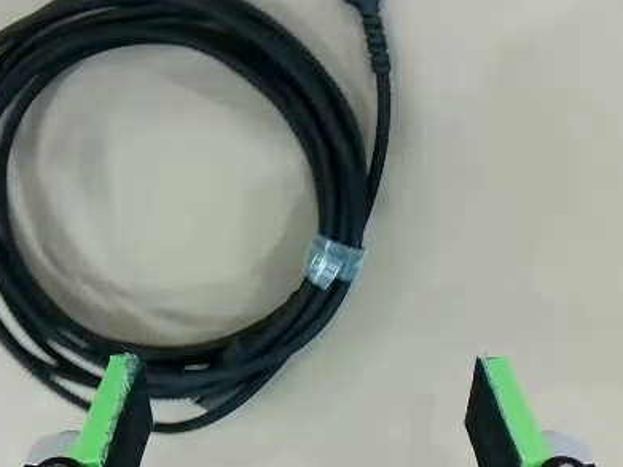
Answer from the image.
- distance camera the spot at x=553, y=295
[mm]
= 206
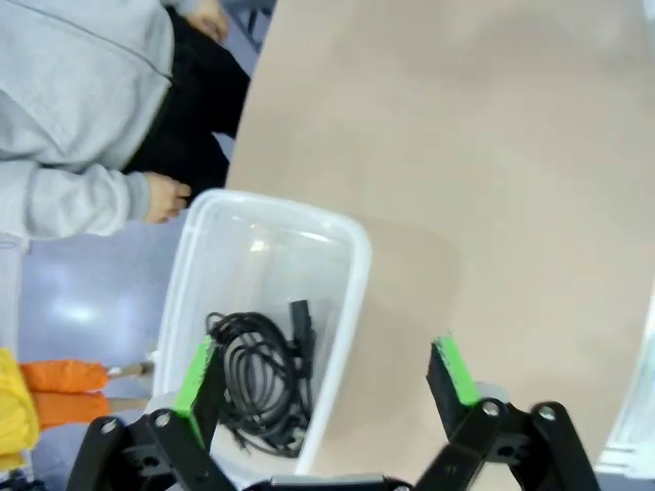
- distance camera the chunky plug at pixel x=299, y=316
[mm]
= 404
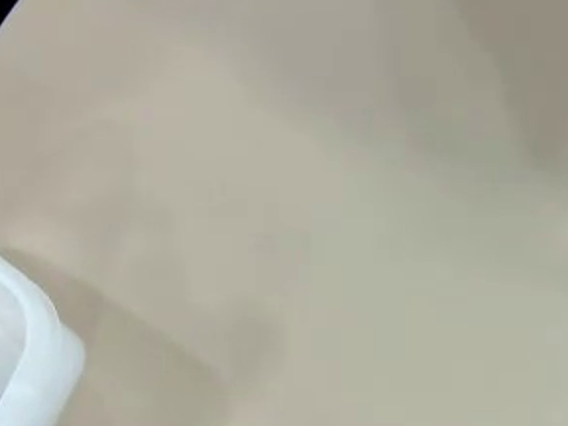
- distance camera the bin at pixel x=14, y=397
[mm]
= 367
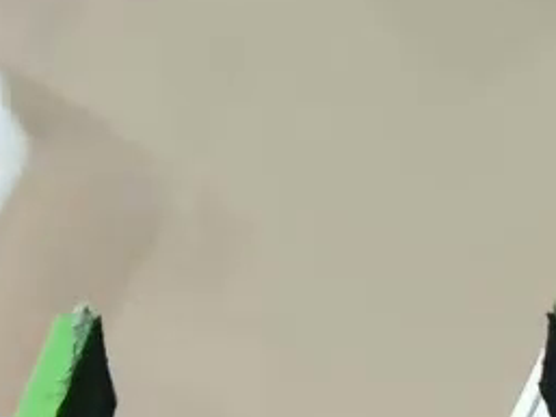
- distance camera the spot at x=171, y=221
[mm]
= 514
